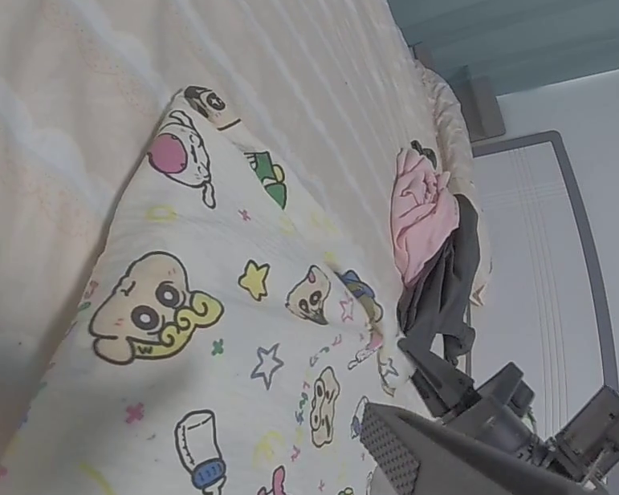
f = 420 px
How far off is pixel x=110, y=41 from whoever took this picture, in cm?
around 17 centimetres
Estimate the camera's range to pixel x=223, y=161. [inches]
around 8 inches
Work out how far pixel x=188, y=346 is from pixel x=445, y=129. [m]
around 1.29 metres
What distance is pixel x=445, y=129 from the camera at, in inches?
around 51 inches
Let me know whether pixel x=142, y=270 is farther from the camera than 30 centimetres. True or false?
false
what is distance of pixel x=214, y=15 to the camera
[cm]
around 26 centimetres
